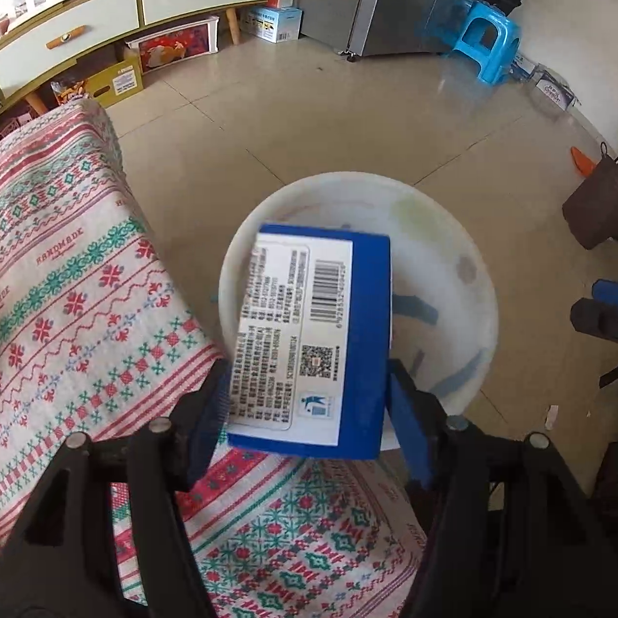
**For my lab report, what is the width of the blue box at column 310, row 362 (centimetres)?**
~5.3 cm.

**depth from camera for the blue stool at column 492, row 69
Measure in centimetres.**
~106.5 cm.

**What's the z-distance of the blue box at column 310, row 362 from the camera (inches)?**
~3.9 in.

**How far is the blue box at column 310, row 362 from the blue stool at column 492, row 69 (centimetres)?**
~185.6 cm.

